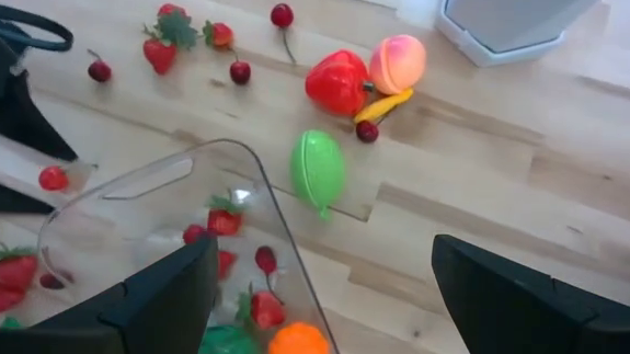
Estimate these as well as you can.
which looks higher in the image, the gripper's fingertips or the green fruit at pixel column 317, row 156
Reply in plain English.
In the image, the green fruit at pixel column 317, row 156 appears higher than the gripper's fingertips.
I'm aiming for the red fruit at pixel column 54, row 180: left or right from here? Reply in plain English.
To grasp the red fruit at pixel column 54, row 180, the jaws have to slide left.
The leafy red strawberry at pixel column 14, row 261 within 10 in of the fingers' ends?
No
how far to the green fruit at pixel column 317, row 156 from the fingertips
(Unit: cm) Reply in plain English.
The distance separating the green fruit at pixel column 317, row 156 from the fingertips is 21.1 cm.
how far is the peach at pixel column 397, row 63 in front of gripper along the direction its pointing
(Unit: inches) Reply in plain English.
Ignoring sideways offset, the peach at pixel column 397, row 63 is ahead of the fingertips along the tool axis by 10.1 in.
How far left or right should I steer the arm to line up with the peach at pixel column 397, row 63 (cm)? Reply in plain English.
The TCP must translate sideways to align with the peach at pixel column 397, row 63, by 7.8 cm right.
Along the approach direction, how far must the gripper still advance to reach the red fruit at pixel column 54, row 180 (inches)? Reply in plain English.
Along where the gripper points, the separation between its tips and the red fruit at pixel column 54, row 180 is 9.4 in.
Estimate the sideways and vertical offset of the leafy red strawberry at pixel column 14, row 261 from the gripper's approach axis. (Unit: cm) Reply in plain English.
The sideways and vertical offset from the gripper's axis to the leafy red strawberry at pixel column 14, row 261 is 29.0 cm left and 13.2 cm down.
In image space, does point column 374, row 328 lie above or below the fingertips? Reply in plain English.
In the frame, point column 374, row 328 is below the fingertips.
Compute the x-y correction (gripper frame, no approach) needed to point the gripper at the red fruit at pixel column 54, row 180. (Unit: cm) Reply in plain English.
The sideways and vertical offset from the gripper's axis to the red fruit at pixel column 54, row 180 is 26.0 cm left and 6.3 cm down.
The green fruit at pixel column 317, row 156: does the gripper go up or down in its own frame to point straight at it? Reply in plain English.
To aim directly at the green fruit at pixel column 317, row 156, the end effector must shift, in its own frame, down.
